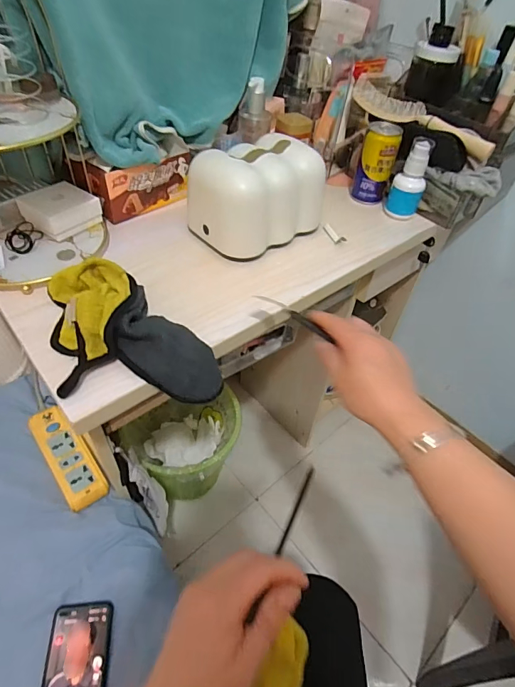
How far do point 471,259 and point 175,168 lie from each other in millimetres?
697

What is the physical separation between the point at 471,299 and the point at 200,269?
28.36 inches

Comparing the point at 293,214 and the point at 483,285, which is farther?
the point at 483,285

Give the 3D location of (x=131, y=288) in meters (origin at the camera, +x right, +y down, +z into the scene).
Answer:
(-0.141, -0.062, 0.452)

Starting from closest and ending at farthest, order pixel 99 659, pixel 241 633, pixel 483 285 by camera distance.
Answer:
1. pixel 241 633
2. pixel 99 659
3. pixel 483 285

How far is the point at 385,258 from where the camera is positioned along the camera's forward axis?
2.030 ft

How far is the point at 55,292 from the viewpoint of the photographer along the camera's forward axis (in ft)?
1.58

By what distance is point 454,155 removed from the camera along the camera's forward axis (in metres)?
0.61

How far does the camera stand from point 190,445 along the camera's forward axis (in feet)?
3.28

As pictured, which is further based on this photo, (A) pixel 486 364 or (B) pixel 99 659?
(A) pixel 486 364

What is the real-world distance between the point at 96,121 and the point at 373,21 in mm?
597

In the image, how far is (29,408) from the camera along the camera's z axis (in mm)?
650

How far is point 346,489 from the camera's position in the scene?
3.529 ft

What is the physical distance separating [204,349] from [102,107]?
14.04 inches

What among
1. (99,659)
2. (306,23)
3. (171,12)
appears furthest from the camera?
(306,23)

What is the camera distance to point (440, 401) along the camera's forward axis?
3.596ft

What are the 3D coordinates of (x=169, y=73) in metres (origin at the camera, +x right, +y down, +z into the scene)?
(-0.126, -0.387, 0.575)

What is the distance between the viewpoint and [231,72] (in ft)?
2.06

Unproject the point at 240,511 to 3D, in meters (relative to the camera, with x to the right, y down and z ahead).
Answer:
(-0.045, 0.448, 1.069)

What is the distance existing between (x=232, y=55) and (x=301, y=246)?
0.32 metres

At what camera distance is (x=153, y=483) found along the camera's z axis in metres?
0.68

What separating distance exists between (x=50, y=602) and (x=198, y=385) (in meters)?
0.37

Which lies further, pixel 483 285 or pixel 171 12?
pixel 483 285
